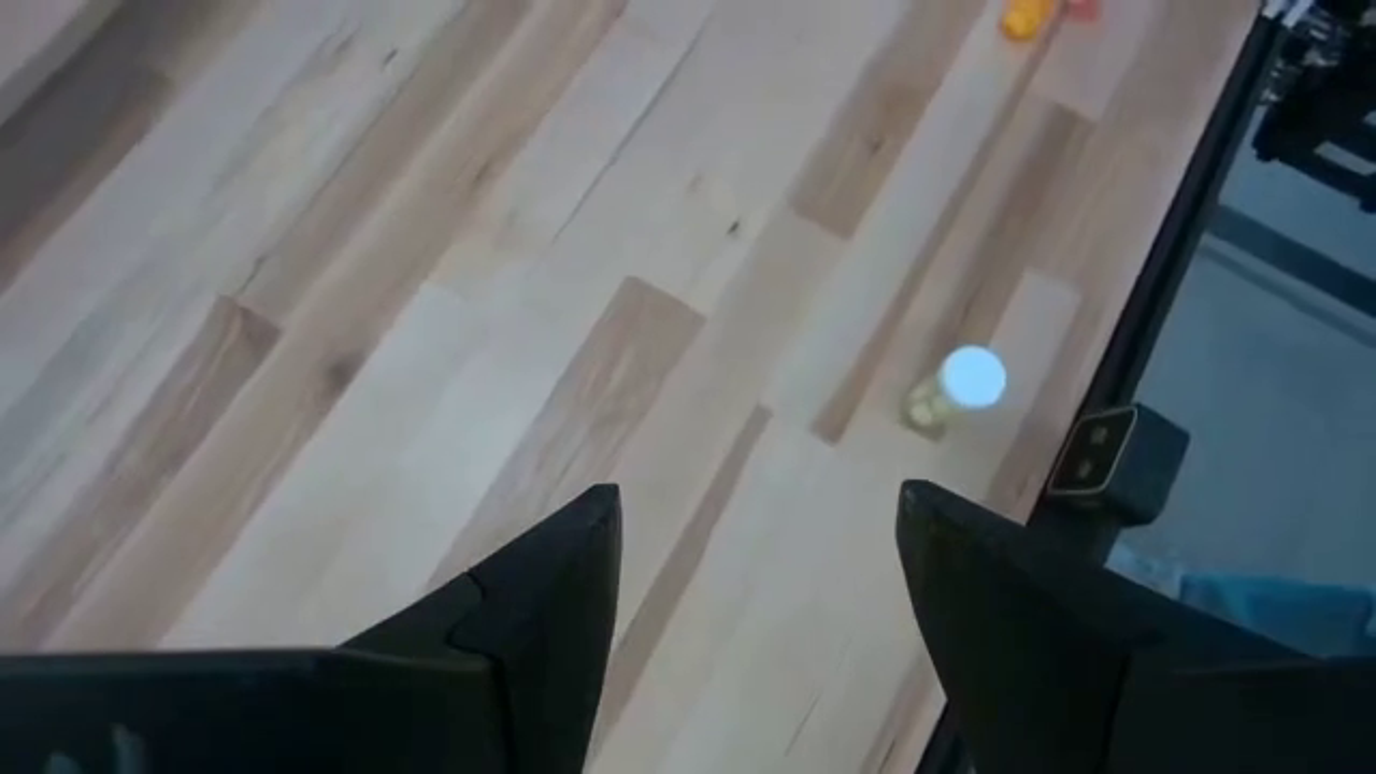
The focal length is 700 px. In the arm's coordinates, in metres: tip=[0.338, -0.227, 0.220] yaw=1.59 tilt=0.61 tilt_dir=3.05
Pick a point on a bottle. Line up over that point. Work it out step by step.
Bottle: at (962, 388)
Spot straight below the gripper: (682, 556)
Error right in the picture ~ 0.112 m
Error up in the picture ~ 0.066 m
Picture right, in the arm's axes = (cos(yaw), sin(yaw)) = (cos(1.59), sin(1.59)) = (-0.019, 1.000)
Picture up, in the arm's axes = (-sin(yaw), cos(yaw)) = (-1.000, -0.019)
Move = error right * picture right + error up * picture up = 0.112 * (-0.019, 1.000) + 0.066 * (-1.000, -0.019) = (-0.068, 0.111) m
New position = tip + move = (0.338, -0.227) + (-0.068, 0.111) = (0.270, -0.116) m
Distance to move = sqrt((-0.068)**2 + 0.111**2) = 0.130 m
Lined up to begin with (within 0.02 m)? 0.130 >= 0.02, so no
